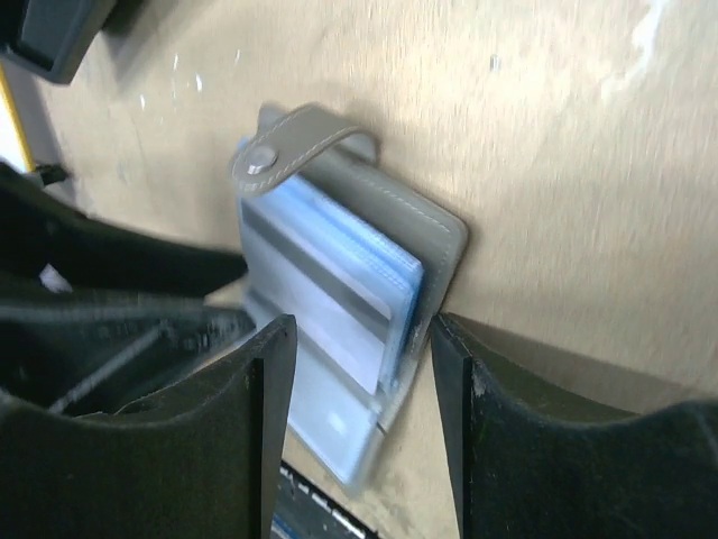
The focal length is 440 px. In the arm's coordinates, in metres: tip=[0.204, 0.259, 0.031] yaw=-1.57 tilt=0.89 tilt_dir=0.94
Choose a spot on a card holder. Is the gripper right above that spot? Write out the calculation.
Card holder: at (370, 258)
Where the gripper would land: (373, 317)
Error right in the picture ≈ 0.000 m
Error up in the picture ≈ 0.022 m
Picture right, in the arm's axes = (cos(yaw), sin(yaw)) = (cos(-1.57), sin(-1.57)) = (0.001, -1.000)
Picture up, in the arm's axes = (-sin(yaw), cos(yaw)) = (1.000, 0.001)
Move = error right · picture right + error up · picture up = 0.000 · (0.001, -1.000) + 0.022 · (1.000, 0.001) = (0.022, 0.000) m
Goal = tip + move = (0.204, 0.259) + (0.022, 0.000) = (0.226, 0.259) m
Length of the move = √(0.022² + 0.000²) = 0.022 m
Lined up (within 0.02 m)? 0.022 ≥ 0.02, so no
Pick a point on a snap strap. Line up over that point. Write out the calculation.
Snap strap: at (292, 152)
Where the gripper would land: (373, 317)
Error right in the picture ≈ -0.015 m
Error up in the picture ≈ 0.056 m
Picture right, in the arm's axes = (cos(yaw), sin(yaw)) = (cos(-1.57), sin(-1.57)) = (0.001, -1.000)
Picture up, in the arm's axes = (-sin(yaw), cos(yaw)) = (1.000, 0.001)
Move = error right · picture right + error up · picture up = -0.015 · (0.001, -1.000) + 0.056 · (1.000, 0.001) = (0.056, 0.015) m
Goal = tip + move = (0.204, 0.259) + (0.056, 0.015) = (0.260, 0.274) m
Length of the move = √(0.056² + 0.015²) = 0.058 m
Lined up already (within 0.02 m)? 0.058 ≥ 0.02, so no
